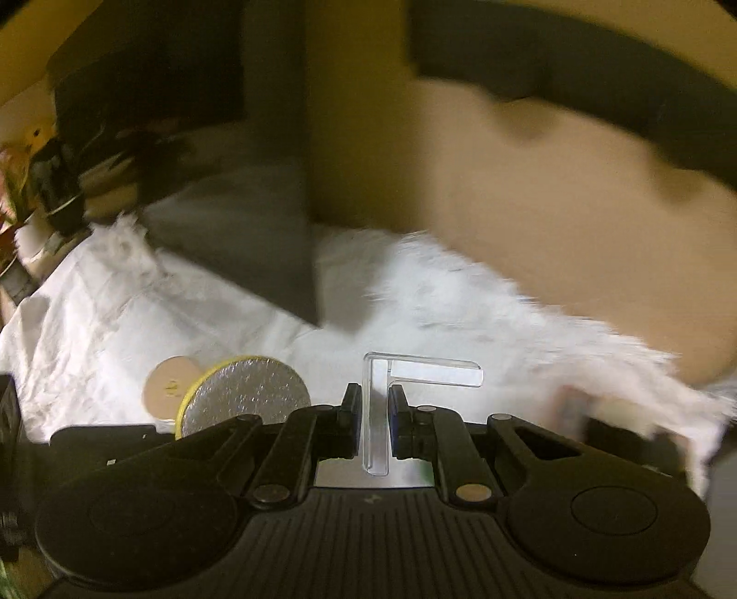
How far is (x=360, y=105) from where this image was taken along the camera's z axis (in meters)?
0.314

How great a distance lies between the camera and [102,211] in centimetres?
51.6

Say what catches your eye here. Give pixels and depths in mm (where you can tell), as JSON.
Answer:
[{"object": "white fluffy cloth", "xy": [484, 304], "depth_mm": 347}, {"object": "clear plastic bracket", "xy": [415, 369]}]

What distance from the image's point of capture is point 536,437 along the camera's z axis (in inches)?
2.96

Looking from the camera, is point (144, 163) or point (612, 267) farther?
point (144, 163)

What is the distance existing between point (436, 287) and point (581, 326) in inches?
6.91

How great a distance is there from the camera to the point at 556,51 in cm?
18.5

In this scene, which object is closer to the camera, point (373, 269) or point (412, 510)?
point (412, 510)

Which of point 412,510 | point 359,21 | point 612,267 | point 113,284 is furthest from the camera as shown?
point 113,284

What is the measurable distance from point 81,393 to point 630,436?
71.0 centimetres

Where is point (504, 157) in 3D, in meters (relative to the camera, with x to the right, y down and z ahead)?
(0.123, -0.144, 0.284)

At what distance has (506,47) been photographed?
0.204m

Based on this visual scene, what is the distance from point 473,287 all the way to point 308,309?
0.561 feet

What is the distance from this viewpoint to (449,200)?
0.340 meters

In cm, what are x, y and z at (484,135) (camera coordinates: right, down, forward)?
(10.4, -16.4, 28.0)

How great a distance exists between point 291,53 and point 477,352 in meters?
0.336

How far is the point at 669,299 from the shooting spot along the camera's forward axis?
0.265m

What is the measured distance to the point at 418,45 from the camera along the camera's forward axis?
0.242m
